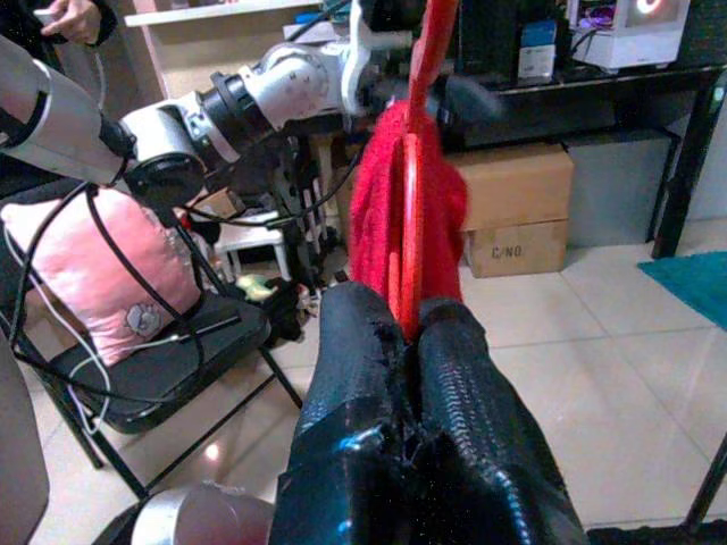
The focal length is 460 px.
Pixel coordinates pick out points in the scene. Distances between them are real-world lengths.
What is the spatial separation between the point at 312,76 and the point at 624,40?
3.941 feet

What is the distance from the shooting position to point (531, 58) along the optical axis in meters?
1.279

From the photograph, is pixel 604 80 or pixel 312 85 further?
pixel 604 80

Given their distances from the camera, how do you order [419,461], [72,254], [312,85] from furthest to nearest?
[72,254]
[312,85]
[419,461]

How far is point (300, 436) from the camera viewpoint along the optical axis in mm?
63

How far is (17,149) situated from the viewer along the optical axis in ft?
0.996

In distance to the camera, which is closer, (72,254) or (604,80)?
(72,254)

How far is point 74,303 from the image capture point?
0.897 meters

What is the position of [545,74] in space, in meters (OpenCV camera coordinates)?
(0.525, -0.557, 1.295)

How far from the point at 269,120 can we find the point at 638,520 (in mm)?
1014

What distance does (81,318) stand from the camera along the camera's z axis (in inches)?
36.04

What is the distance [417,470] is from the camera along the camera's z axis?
0.204 ft

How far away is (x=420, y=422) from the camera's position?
6.5 centimetres

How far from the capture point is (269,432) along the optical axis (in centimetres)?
124.6

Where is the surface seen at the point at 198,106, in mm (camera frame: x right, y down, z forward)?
(-135, -135, 377)

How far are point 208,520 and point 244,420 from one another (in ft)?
3.237

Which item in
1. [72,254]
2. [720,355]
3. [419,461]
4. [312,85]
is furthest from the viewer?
[720,355]

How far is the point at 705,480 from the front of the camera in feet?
2.568

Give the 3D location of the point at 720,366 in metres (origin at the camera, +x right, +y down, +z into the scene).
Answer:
(0.932, 0.250, 1.182)

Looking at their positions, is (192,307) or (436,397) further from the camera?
(192,307)

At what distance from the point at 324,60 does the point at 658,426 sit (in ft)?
3.709

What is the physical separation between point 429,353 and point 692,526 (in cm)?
104.7
